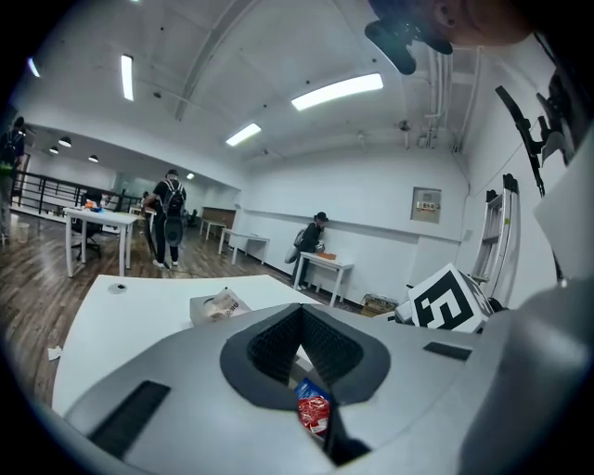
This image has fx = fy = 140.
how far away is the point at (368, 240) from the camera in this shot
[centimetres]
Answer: 228.2 centimetres
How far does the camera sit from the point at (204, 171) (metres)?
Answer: 3.375 metres
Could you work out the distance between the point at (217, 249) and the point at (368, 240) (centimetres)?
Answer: 403.2 centimetres
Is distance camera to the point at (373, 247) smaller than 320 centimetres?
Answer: yep
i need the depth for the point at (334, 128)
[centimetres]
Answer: 232.5 centimetres
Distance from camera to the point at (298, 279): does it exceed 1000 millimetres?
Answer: yep
